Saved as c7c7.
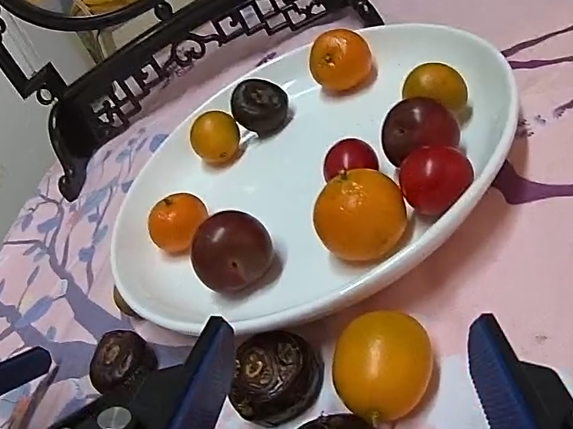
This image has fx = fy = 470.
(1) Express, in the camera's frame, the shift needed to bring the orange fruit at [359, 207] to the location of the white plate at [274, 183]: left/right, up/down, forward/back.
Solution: Left: 5.3cm; up: 1.4cm; forward: 9.9cm
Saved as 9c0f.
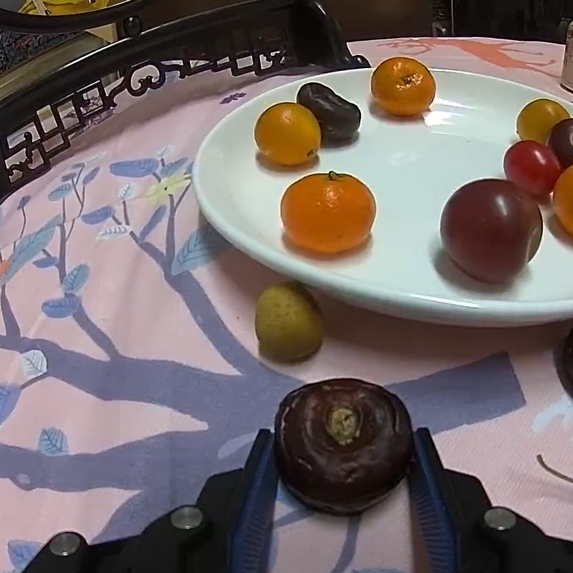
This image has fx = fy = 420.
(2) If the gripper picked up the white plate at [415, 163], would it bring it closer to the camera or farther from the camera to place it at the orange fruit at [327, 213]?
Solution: Closer
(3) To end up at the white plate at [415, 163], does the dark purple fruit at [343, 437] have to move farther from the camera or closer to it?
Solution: Farther
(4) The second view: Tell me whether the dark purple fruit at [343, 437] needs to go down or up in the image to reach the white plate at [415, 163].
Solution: Up
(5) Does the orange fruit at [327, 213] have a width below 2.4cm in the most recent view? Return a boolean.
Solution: False
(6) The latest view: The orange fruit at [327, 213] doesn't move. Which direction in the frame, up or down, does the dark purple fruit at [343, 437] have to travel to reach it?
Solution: Up
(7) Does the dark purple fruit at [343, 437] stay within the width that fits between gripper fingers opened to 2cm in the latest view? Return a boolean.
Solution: False
